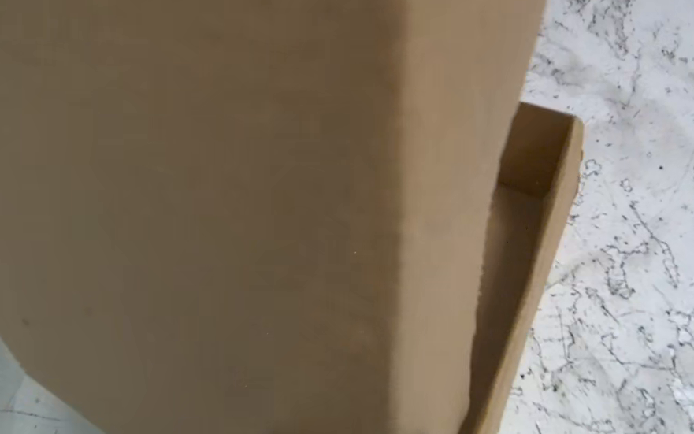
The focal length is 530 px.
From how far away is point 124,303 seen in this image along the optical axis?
0.10 m

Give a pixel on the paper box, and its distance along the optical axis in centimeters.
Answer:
(141, 94), 6.3 centimeters

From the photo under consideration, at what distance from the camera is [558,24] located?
287 millimetres

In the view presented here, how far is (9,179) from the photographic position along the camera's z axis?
3.91 inches

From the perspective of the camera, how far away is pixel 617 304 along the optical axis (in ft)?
0.67

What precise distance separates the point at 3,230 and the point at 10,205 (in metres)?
0.02

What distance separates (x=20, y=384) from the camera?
242 millimetres

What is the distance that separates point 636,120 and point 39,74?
0.812 ft

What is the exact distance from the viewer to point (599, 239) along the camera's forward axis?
21.8 cm

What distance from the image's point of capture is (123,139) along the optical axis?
70mm

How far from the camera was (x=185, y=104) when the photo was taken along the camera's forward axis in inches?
2.37

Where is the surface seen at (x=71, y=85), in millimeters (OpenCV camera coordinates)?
(-37, -17, 69)

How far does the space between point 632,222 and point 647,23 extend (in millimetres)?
119

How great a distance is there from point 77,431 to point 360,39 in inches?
9.12

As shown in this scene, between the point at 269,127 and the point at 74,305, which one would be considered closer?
the point at 269,127

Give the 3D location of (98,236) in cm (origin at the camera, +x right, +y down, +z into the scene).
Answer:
(-4.3, 0.3, 9.3)
